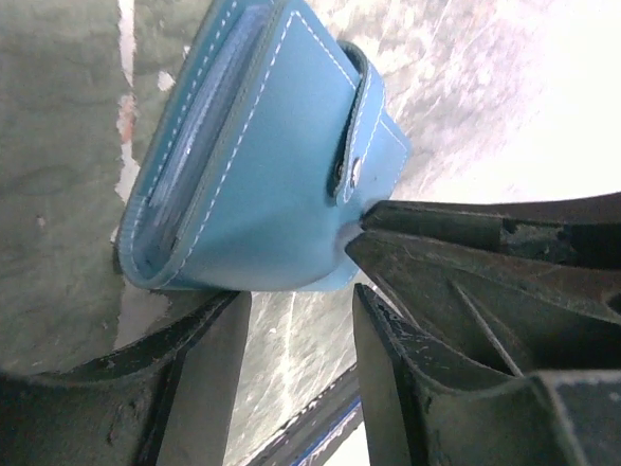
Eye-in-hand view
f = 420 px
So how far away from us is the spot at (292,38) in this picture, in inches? 3.6 inches.
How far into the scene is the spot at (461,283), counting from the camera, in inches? 5.0 inches.
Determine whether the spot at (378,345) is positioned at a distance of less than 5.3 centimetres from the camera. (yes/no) No.
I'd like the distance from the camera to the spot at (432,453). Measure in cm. 6.1 centimetres.
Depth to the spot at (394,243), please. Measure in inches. 5.3 inches.
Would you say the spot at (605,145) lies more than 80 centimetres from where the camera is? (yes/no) No.
